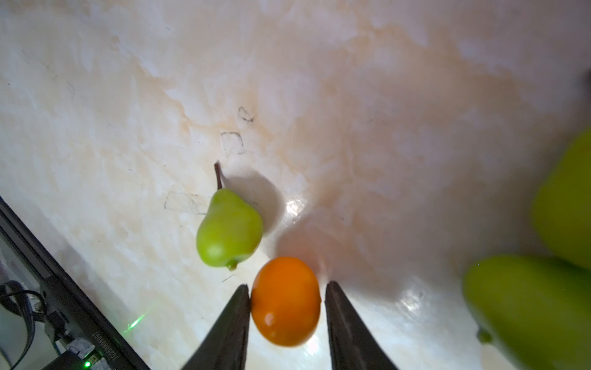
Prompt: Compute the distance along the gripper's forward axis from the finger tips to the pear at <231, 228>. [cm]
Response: 0.7

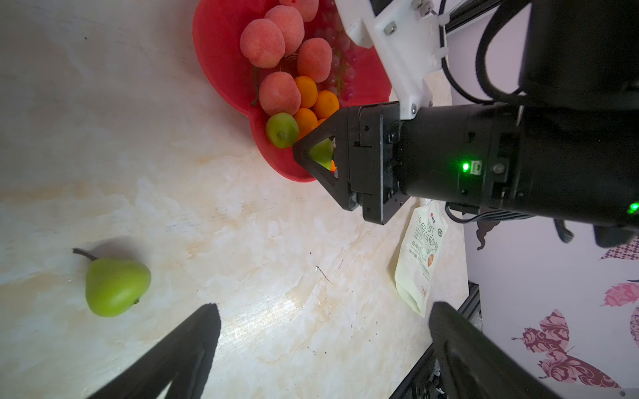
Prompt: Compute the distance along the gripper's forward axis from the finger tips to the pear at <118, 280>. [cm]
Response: 4.1

